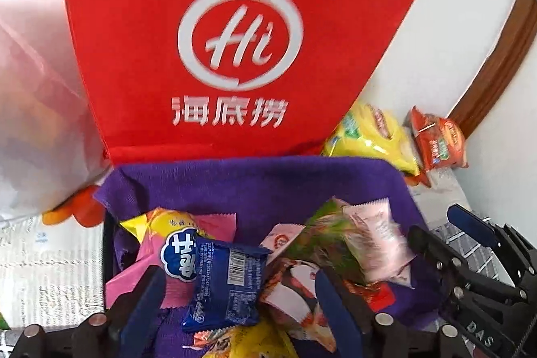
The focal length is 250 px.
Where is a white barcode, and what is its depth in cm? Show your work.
Location: (236, 268)
Opposite edges: (235, 284), (236, 250)
Size in the image = √((236 - 235)² + (284 - 250)²) = 34 px
True size ≈ 2.2 cm
Depth = focal length · true size / size in the image = 250 · 2.2 / 34 = 16.2 cm
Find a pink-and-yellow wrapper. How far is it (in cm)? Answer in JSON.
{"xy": [180, 242], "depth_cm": 14.9}
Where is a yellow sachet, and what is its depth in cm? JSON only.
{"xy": [245, 356], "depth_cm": 14.4}
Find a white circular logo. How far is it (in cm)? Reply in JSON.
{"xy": [237, 44], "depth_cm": 14.1}
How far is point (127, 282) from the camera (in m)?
0.134
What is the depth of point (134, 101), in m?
0.166
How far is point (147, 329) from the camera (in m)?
0.084
